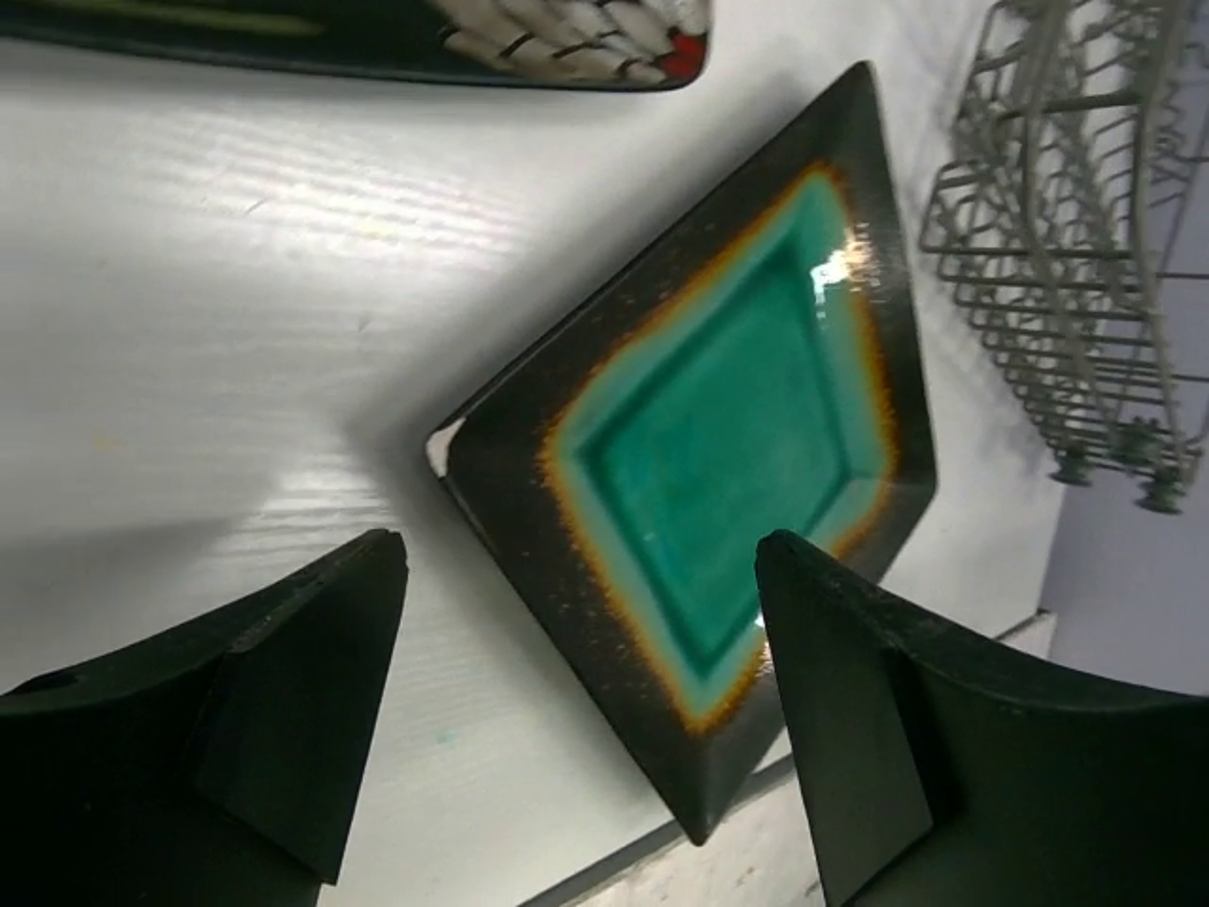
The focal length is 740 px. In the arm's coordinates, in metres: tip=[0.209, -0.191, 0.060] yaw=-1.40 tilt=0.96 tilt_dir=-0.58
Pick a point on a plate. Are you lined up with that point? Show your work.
Plate: at (614, 46)
Where the gripper would land if lowered vertically: (479, 506)
Offset right in the image ≈ 0.044 m
Offset up in the image ≈ 0.106 m
Image right, in the arm's axes = (cos(yaw), sin(yaw)) = (cos(-1.40), sin(-1.40)) = (0.170, -0.985)
Image up, in the arm's axes = (-sin(yaw), cos(yaw)) = (0.985, 0.170)
Move = offset right × image right + offset up × image up = 0.044 × (0.170, -0.985) + 0.106 × (0.985, 0.170) = (0.112, -0.025) m
Goal = tip + move = (0.209, -0.191) + (0.112, -0.025) = (0.321, -0.216) m
Distance to move = √(0.112² + (-0.025)²) = 0.115 m
Lined up (within 0.02 m)? 0.115 ≥ 0.02, so no
